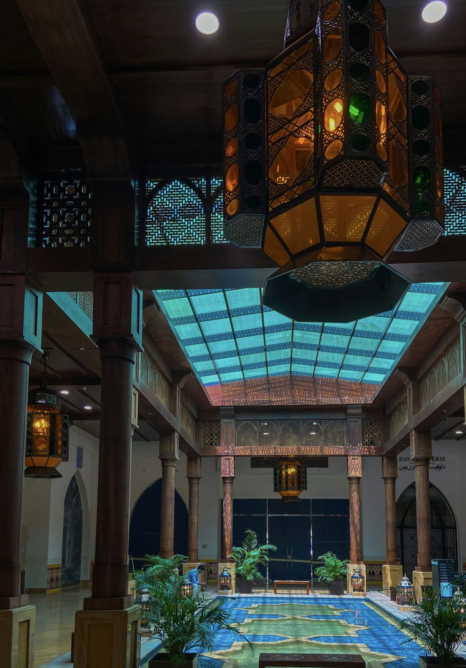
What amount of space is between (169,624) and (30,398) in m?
4.06

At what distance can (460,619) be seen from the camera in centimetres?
677

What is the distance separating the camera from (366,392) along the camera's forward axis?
1942 cm

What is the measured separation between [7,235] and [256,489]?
64.1 feet

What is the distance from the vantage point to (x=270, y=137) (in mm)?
3436

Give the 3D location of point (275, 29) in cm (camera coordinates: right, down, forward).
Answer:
(31, -226, 540)

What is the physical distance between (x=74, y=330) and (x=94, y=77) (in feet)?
15.8

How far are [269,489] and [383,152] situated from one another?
22.7 metres

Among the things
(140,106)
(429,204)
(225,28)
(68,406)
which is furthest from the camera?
(68,406)

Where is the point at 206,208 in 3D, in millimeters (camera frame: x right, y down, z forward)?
(-255, -1211, 7031)

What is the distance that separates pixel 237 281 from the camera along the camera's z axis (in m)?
7.07

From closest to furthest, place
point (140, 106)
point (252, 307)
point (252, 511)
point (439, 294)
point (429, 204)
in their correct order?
point (429, 204) → point (140, 106) → point (439, 294) → point (252, 307) → point (252, 511)

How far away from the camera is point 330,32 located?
3.24 metres

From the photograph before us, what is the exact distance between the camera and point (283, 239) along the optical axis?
3.42 metres

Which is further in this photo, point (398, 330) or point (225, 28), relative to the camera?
point (398, 330)

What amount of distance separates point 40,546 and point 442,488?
12.6m

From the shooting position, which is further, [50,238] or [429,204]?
[50,238]

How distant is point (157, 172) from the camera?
7.13 meters

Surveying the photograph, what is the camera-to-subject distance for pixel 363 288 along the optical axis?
3.80 m

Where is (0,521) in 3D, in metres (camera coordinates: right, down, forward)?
(-1.97, 1.59, 6.15)

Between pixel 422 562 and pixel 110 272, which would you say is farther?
pixel 422 562

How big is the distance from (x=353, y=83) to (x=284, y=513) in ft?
75.9

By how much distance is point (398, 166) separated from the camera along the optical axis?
3350 millimetres
